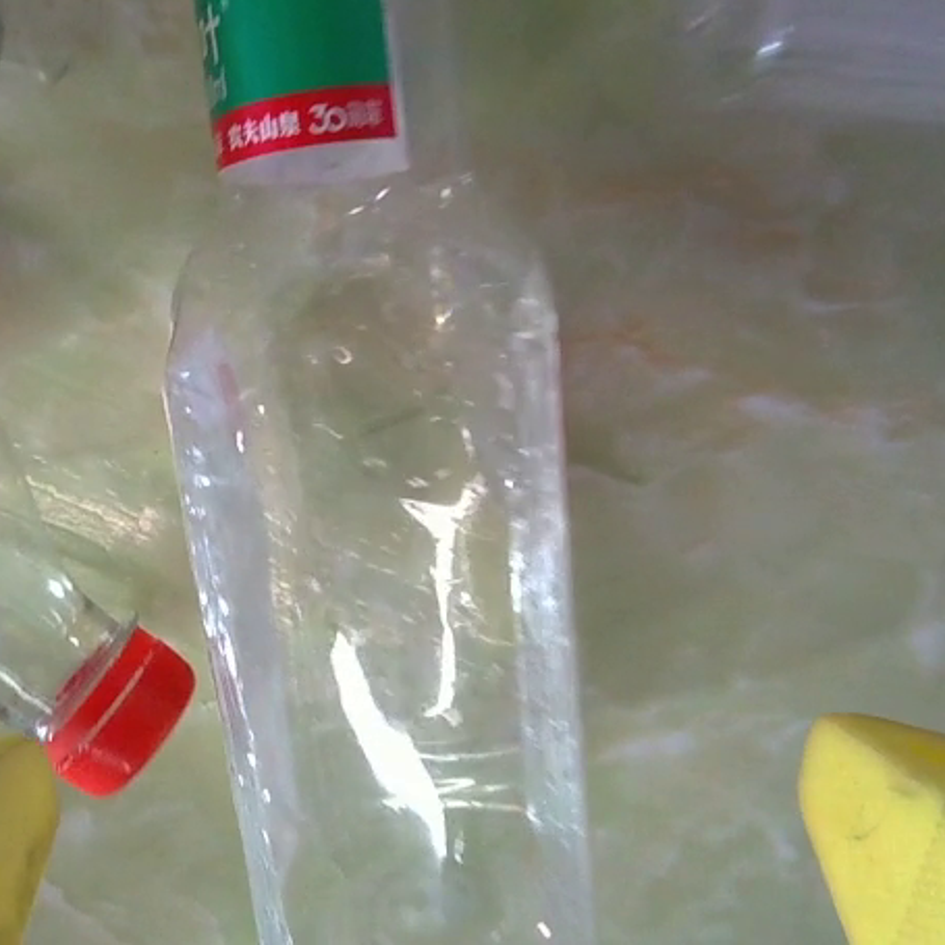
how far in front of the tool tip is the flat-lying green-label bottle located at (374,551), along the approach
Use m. About 0.085 m
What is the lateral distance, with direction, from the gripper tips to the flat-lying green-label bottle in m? 0.010 m to the left
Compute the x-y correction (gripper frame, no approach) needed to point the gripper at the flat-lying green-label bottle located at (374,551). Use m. 0.010 m to the left / 0.024 m down
